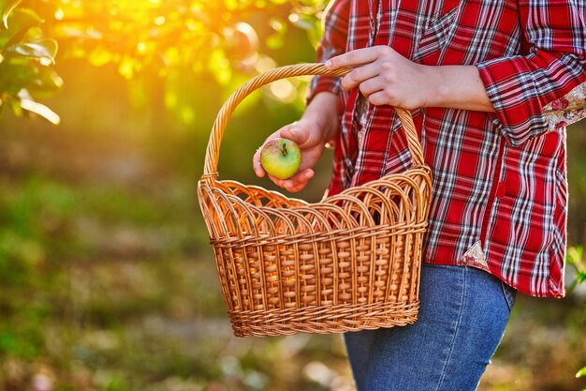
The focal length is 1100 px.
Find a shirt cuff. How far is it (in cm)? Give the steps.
Location: (513, 98)
Edges: (498, 59), (528, 139)
Size in the image = sqrt((528 - 498)**2 + (139 - 59)**2) = 85 px
True size ~ 12.6 cm
Distance = focal length * true size / size in the image = 1100 * 12.6 / 85 = 163.1 cm
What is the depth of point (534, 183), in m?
1.695
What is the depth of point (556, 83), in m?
1.621
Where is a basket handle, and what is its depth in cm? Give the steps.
Location: (277, 76)
Edges: (217, 115), (406, 110)
Size in the image = sqrt((406 - 217)**2 + (115 - 110)**2) = 189 px
True size ~ 30.0 cm
Distance = focal length * true size / size in the image = 1100 * 30.0 / 189 = 174.6 cm
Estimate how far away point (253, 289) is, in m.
1.655
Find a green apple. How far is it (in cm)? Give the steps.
Location: (281, 157)
Edges: (263, 145), (298, 169)
Size in the image = sqrt((298 - 263)**2 + (169 - 145)**2) = 42 px
True size ~ 6.9 cm
Distance = focal length * true size / size in the image = 1100 * 6.9 / 42 = 180.7 cm
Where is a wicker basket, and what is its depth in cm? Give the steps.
Location: (315, 242)
Edges: (201, 210), (418, 270)
Size in the image = sqrt((418 - 201)**2 + (270 - 210)**2) = 225 px
True size ~ 33.8 cm
Distance = focal length * true size / size in the image = 1100 * 33.8 / 225 = 165.2 cm
